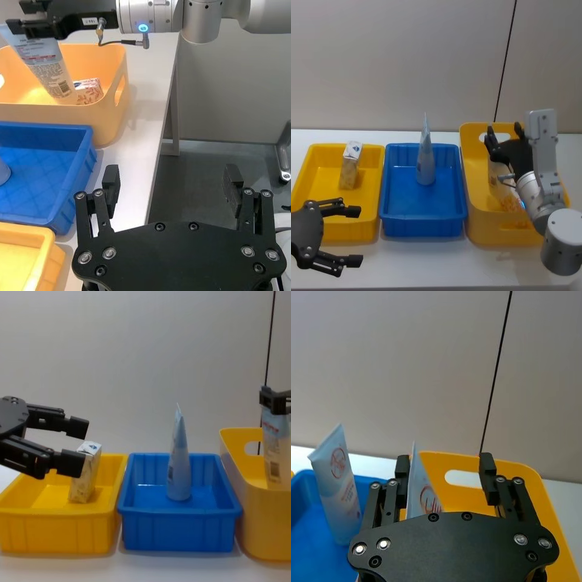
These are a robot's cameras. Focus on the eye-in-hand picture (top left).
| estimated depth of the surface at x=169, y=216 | 1.074 m |
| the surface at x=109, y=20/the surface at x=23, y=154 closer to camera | The surface at x=109, y=20 |
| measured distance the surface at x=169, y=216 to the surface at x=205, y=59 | 0.683 m |
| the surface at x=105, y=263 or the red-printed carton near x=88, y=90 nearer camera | The surface at x=105, y=263 |
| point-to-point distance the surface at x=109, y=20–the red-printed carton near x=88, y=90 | 0.157 m |
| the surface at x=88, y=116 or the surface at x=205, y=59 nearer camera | The surface at x=88, y=116 |
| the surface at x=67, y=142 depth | 0.448 m |
